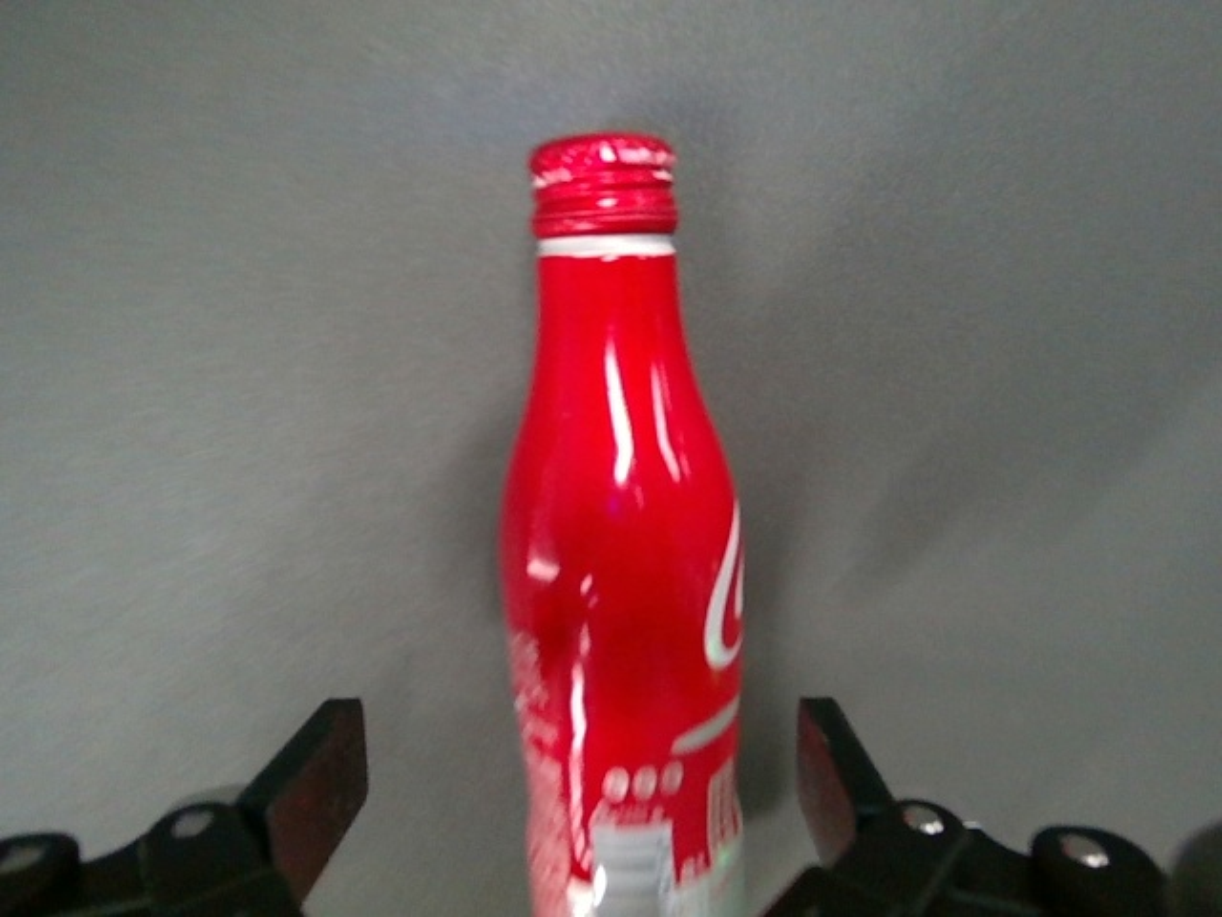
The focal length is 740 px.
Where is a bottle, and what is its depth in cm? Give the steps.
Position in the image: (621, 530)
Opposite edges: (502, 526), (739, 524)
Size in pixels = √((739 - 502)² + (526 - 524)²) = 237 px
True size ≈ 4.4 cm
Depth = focal length × true size / size in pixels = 740 × 4.4 / 237 = 13.7 cm
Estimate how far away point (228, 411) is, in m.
0.16
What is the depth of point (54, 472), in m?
0.16
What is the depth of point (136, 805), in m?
0.18
